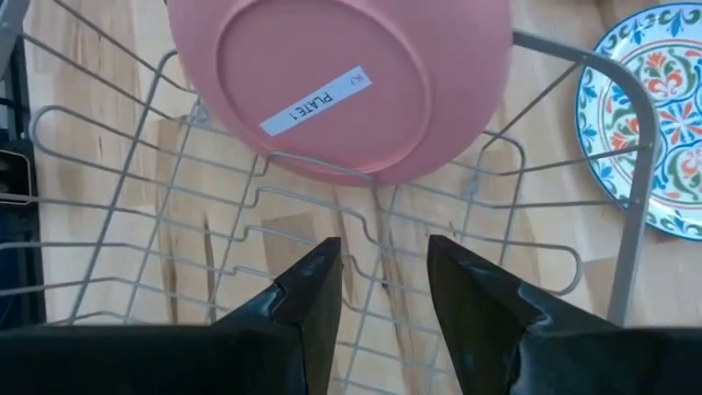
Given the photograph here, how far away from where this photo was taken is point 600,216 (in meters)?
0.295

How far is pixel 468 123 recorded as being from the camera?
193 mm

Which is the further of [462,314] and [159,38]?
[159,38]

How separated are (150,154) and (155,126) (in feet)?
0.079

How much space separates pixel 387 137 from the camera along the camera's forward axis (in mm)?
209

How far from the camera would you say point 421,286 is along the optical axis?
11.33 inches

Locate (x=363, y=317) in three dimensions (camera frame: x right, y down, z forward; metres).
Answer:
(0.010, 0.095, 0.283)

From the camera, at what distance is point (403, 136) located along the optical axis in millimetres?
205

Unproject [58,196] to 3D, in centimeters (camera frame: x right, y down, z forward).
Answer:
(-24.3, 0.0, 29.2)

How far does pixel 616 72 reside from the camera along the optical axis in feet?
0.562

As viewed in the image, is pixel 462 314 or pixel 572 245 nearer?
pixel 462 314

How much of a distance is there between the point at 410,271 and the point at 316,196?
0.098 metres

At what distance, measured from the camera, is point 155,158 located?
0.978ft

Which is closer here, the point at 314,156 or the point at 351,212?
the point at 314,156

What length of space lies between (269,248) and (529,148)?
9.18 inches

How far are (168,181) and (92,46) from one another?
0.140m

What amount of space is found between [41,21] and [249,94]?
25.7 centimetres

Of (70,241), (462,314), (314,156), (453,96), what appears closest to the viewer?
(462,314)

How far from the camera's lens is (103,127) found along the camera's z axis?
0.906ft

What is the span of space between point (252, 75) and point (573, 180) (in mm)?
268

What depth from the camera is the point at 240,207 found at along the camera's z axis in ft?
0.956

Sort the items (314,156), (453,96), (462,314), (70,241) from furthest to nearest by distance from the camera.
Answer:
(70,241), (314,156), (453,96), (462,314)

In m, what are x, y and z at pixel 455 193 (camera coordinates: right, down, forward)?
(0.087, -0.003, 0.295)
